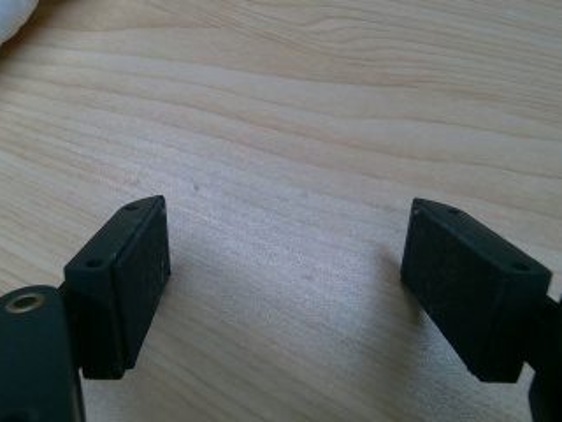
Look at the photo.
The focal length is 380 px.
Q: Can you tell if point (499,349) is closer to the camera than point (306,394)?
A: yes
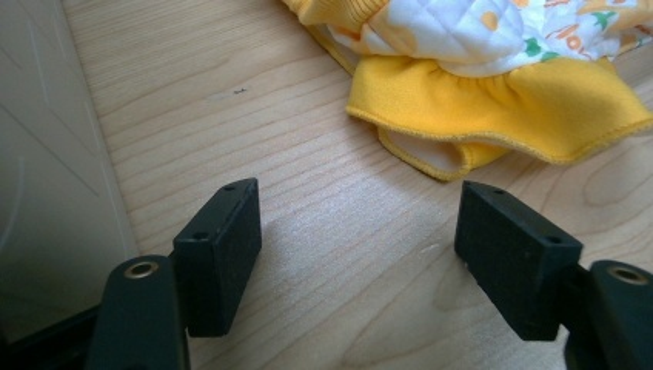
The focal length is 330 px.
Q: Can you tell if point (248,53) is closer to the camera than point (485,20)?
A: no
